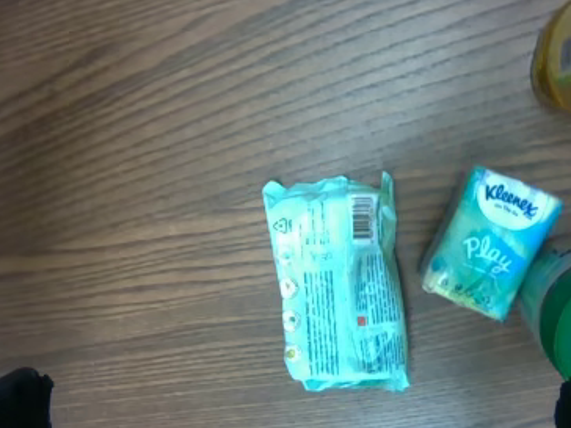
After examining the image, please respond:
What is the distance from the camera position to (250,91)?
314mm

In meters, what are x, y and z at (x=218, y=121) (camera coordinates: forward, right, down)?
(0.320, -0.041, -0.058)

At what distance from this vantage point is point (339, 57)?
29.9 cm

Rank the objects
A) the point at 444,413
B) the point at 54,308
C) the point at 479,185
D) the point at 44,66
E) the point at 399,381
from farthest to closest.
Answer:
the point at 54,308, the point at 44,66, the point at 444,413, the point at 399,381, the point at 479,185

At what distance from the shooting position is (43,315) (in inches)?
14.49

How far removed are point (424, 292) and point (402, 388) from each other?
58mm

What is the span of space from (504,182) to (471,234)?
1.27 inches

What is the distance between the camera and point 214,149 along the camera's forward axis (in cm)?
32.4

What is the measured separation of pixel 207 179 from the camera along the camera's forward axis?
1.073 feet

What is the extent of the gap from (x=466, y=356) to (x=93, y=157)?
0.271m

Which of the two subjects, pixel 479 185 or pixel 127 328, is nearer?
pixel 479 185

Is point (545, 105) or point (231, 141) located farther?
point (231, 141)

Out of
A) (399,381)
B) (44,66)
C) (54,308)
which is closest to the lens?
(399,381)

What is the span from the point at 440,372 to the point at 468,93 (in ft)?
0.555

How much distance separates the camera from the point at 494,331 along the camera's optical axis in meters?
0.298

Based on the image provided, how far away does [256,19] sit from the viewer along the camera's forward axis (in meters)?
0.307

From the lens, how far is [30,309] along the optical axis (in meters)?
0.370

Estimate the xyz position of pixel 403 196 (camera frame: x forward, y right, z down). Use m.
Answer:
(0.301, 0.071, -0.010)

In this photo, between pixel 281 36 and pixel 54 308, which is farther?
pixel 54 308

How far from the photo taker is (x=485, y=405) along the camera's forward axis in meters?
0.305

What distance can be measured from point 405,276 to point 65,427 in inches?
10.58

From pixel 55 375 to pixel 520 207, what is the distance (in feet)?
1.083

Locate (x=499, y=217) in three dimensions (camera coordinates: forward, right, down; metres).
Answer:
(0.262, 0.114, 0.002)
